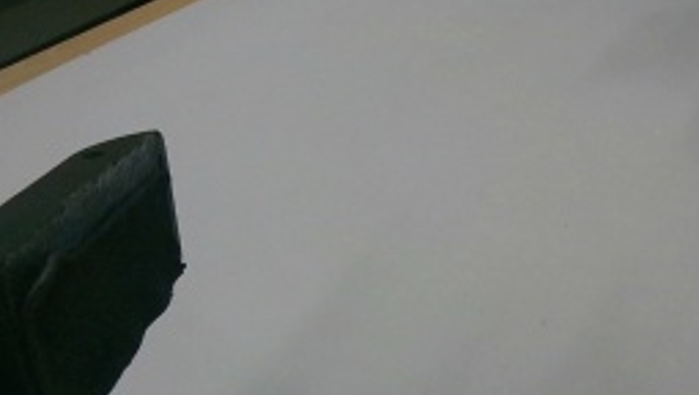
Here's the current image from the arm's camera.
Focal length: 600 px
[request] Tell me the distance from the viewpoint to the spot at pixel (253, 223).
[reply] 25.6 cm
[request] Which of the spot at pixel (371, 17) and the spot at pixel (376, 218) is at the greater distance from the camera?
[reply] the spot at pixel (371, 17)
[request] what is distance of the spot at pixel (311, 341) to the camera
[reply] 20.2 cm
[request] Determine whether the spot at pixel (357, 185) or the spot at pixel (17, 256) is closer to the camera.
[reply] the spot at pixel (17, 256)
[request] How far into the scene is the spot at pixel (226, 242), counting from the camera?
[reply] 25.0 cm
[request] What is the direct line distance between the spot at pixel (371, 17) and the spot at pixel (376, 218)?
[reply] 20.2 cm
